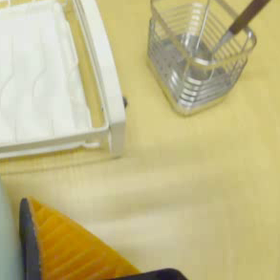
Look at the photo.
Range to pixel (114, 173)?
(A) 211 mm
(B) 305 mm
B

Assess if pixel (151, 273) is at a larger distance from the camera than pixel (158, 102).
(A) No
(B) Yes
A

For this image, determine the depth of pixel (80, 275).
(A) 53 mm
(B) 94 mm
B

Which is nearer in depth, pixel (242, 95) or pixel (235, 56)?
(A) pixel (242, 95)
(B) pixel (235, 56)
B

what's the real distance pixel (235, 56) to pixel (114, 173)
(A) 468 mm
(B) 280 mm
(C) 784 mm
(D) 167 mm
D

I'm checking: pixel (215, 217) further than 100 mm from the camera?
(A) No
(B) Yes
B

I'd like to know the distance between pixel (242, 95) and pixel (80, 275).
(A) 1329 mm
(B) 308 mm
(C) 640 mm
B

